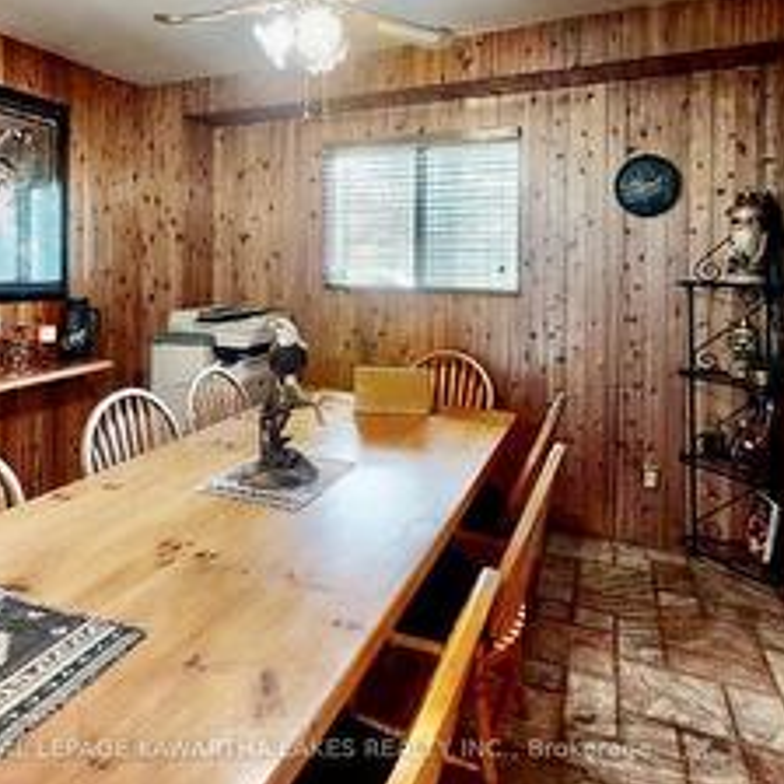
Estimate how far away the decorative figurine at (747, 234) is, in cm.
301.2
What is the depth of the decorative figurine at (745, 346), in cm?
314.4
